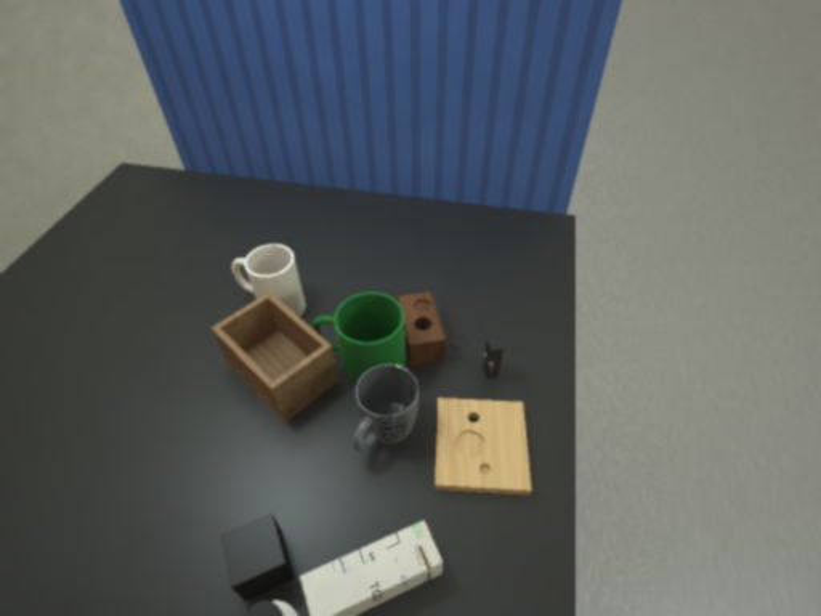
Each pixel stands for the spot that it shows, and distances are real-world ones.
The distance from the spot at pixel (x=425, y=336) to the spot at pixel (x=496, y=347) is 3.7 inches.
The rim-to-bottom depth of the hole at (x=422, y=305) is 0.2 inches.
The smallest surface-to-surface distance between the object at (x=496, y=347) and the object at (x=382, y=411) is 4.1 inches.
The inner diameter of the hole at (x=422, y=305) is 0.9 inches.
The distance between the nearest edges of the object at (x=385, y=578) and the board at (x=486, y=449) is 1.9 inches.
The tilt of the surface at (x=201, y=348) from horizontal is 0 deg.
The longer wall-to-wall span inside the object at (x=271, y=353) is 4.5 inches.
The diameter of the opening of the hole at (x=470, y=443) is 1.4 inches.
